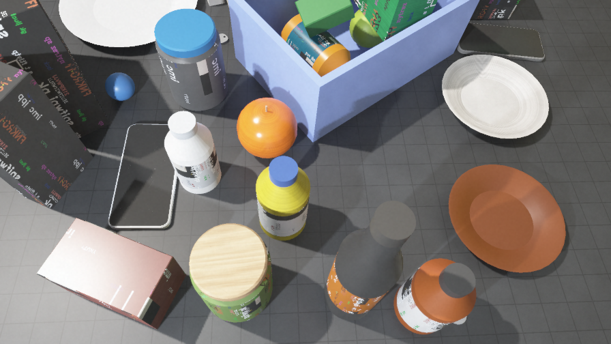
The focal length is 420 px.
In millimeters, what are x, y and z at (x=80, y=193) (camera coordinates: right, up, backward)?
(-293, -28, -546)

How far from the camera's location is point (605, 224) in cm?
56.3

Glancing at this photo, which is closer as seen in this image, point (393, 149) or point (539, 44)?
point (393, 149)

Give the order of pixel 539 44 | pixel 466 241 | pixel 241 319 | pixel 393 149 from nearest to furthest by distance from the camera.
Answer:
pixel 241 319
pixel 466 241
pixel 393 149
pixel 539 44

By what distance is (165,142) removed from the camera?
48.7 centimetres

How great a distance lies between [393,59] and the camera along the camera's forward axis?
1.874ft

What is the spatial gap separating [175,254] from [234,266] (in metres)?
0.15

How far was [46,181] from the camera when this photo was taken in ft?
1.66

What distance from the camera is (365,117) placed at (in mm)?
629

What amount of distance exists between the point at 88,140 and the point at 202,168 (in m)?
0.20

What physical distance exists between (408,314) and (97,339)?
342 mm

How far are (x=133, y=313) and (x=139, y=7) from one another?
0.53 meters

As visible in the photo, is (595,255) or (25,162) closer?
(25,162)

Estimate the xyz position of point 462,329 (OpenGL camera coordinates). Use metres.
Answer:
(0.183, -0.183, -0.489)

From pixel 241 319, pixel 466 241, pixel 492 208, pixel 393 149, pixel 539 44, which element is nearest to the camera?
pixel 241 319

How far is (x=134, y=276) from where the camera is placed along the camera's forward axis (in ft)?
1.40

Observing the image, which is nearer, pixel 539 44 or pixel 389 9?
pixel 389 9

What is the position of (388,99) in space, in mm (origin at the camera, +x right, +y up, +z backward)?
(128, 111, -648)

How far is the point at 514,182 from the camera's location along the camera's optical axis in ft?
1.88

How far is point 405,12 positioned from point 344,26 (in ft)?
0.53

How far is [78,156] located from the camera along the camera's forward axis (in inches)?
21.35

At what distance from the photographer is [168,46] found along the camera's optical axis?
514 mm

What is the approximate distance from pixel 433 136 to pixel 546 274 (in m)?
0.23
